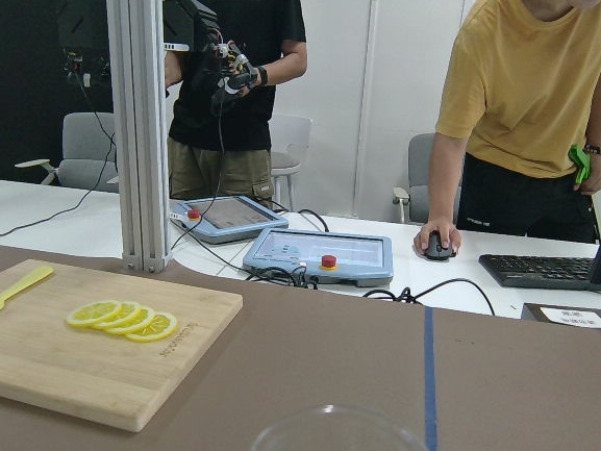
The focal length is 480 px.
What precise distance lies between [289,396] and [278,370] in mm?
42

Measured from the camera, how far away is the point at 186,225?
3.761ft

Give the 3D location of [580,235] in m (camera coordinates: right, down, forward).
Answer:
(0.868, 0.032, 1.505)

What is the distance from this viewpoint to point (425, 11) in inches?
89.37

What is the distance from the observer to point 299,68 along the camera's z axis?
1688 millimetres

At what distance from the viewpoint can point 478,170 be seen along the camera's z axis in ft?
4.827

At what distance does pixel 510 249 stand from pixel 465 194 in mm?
402

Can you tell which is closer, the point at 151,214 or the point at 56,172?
the point at 151,214

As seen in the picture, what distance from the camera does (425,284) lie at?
94.9cm

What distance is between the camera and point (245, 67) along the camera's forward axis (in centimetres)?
137.1

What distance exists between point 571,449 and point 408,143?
216.7cm

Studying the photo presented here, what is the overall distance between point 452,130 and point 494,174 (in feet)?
0.841

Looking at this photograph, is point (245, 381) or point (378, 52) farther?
point (378, 52)

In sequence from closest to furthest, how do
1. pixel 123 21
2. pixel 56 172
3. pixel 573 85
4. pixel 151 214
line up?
1. pixel 123 21
2. pixel 151 214
3. pixel 573 85
4. pixel 56 172

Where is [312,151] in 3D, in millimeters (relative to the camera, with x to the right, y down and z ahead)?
(66, -394, 2564)

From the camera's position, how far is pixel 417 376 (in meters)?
0.495

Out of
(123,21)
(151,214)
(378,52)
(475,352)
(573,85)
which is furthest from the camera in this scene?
(378,52)

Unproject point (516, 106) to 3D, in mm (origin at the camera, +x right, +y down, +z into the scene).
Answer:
(576, -318, 1296)

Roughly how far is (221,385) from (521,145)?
1.213 m

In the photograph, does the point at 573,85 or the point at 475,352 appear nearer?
the point at 475,352

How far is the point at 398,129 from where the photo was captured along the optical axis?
244.7 centimetres

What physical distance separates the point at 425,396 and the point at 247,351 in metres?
0.189

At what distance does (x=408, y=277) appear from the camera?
97.8 centimetres
